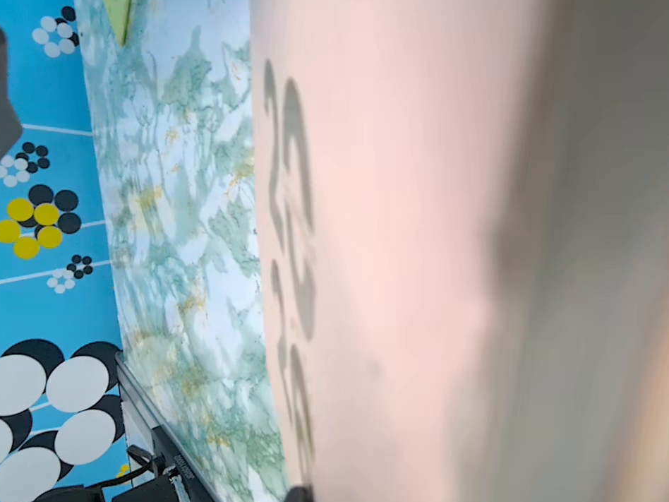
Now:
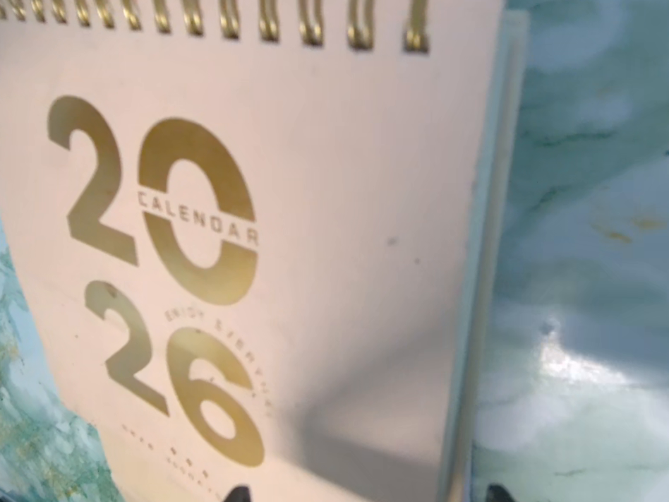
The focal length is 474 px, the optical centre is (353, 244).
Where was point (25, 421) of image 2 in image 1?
[196, 367]
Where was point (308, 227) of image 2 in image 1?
moved
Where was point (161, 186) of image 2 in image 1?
moved
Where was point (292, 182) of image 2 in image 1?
moved
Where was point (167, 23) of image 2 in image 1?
moved
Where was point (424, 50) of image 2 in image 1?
moved
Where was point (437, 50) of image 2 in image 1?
moved
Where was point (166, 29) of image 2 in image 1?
moved
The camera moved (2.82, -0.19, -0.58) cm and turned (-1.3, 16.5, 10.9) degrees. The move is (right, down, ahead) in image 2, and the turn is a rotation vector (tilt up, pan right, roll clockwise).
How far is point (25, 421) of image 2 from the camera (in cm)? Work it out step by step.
In image 1: (196, 367)
Lens distortion: small, but non-square pixels can throw off triangulation
Depth by eye ~ 35.5 cm
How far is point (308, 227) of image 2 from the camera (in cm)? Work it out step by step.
In image 1: it moved, so can't triangulate
Depth by eye ~ 7.9 cm
